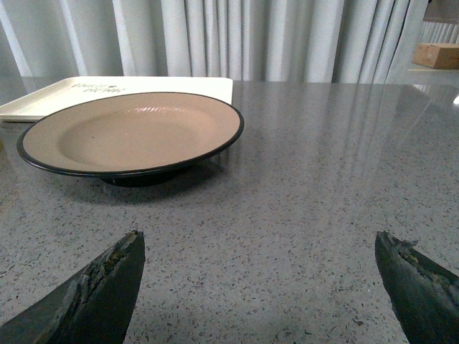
Input: What is the distance between the camera and the tan plate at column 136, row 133?
Output: 351 mm
Input: My fingers vs the tan plate: how far apart, left to right?
Output: left: 123 mm
